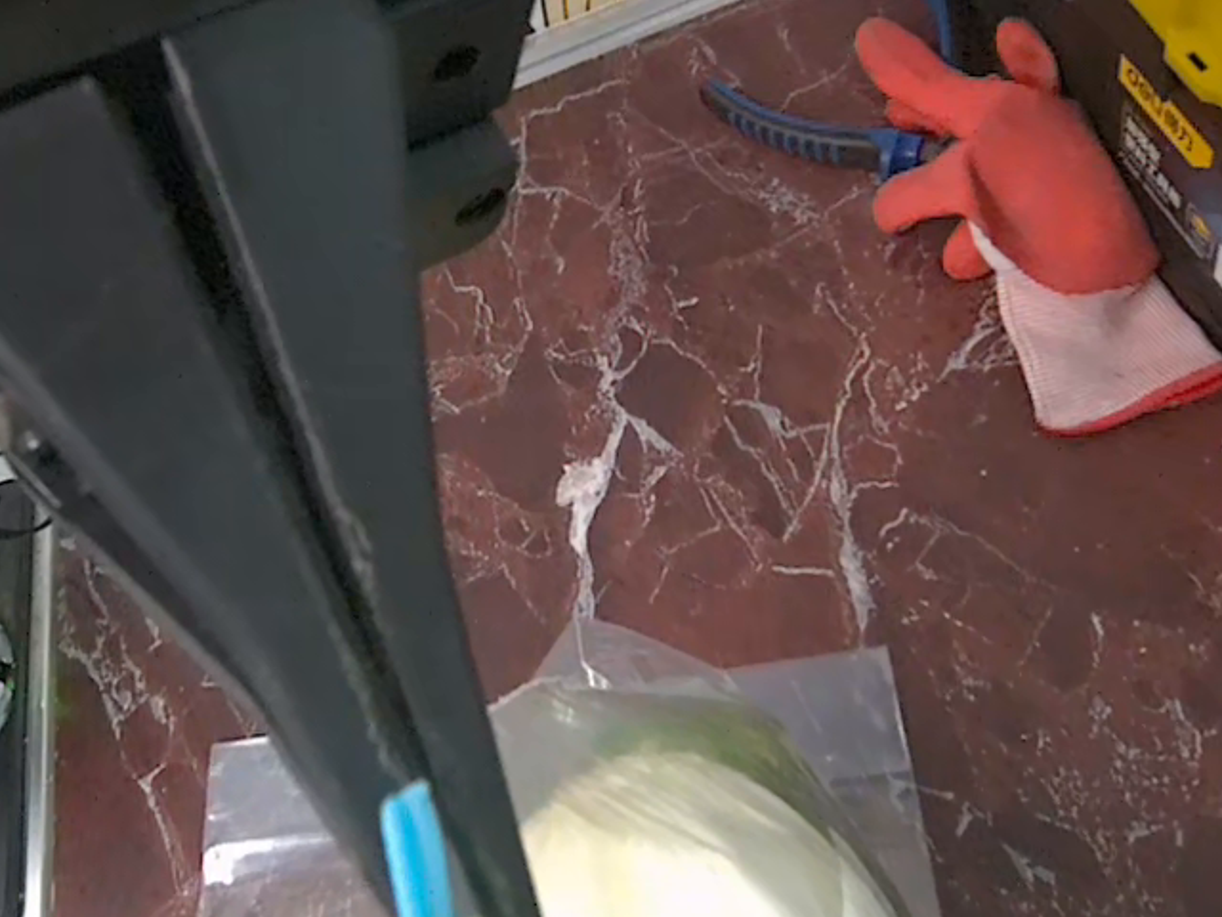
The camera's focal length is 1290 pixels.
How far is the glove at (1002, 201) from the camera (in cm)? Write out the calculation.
Physical size ≈ 18.5 cm
Endpoints: (900, 28), (1131, 419)
Size in the image = √((1131 − 900)² + (419 − 28)²) = 454 px
Depth = focal length × physical size ÷ size in the image = 1290 × 18.5 ÷ 454 = 52.6 cm
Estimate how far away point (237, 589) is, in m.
0.105
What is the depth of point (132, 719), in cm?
55.4
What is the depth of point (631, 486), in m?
0.533
